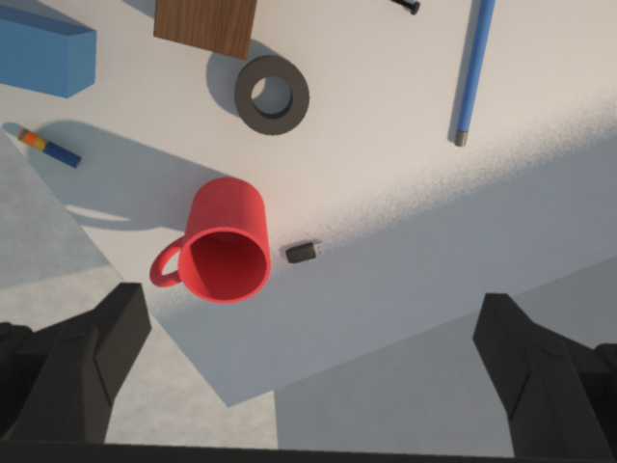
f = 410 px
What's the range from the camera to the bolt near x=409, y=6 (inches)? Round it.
12 in.
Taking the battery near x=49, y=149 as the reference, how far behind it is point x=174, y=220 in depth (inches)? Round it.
2 in.
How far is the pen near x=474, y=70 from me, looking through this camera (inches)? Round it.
13 in.
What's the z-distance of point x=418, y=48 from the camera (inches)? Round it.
13 in.
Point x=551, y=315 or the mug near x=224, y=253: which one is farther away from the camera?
Point x=551, y=315.
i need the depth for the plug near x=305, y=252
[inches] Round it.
16 in.
